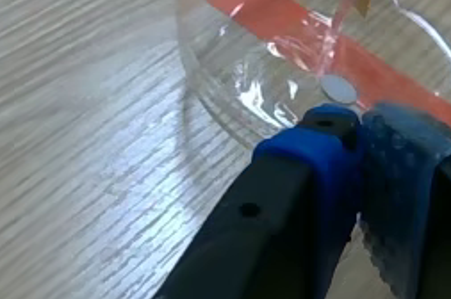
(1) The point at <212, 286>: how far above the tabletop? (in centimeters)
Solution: Approximately 7.7 cm.
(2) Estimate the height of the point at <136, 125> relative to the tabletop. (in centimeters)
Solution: Approximately 0.0 cm.
